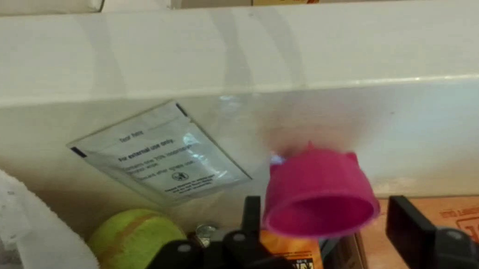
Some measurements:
is the pink bowl near (321,203) over 90 millimeters wide -> no
